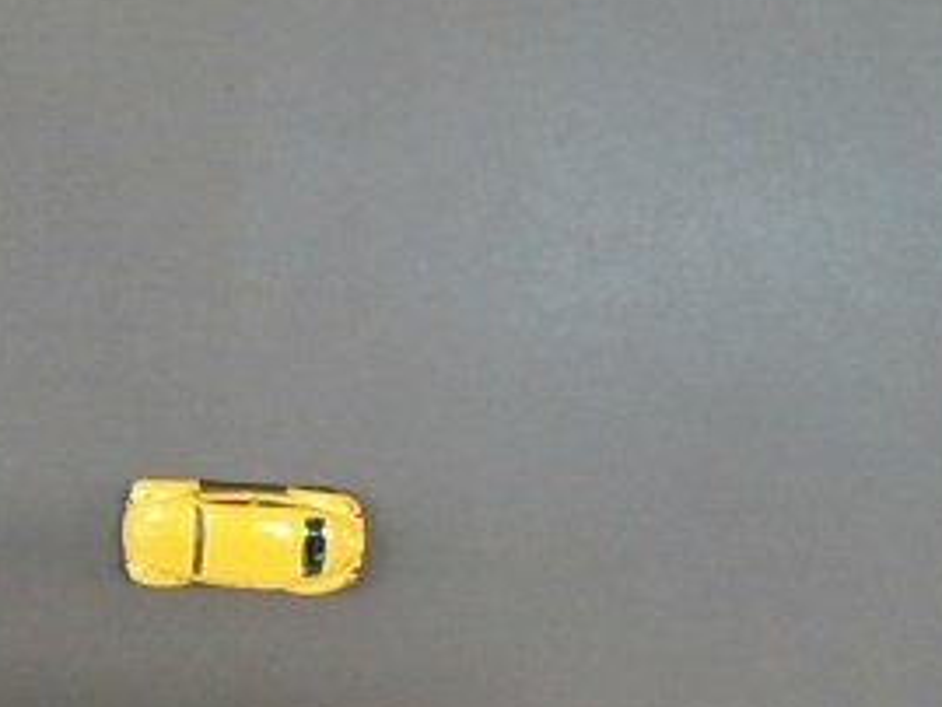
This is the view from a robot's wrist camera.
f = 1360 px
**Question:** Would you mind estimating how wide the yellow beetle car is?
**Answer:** 4.3 centimetres

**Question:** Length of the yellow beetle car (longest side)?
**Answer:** 10.4 centimetres

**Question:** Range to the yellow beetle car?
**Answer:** 57.5 centimetres

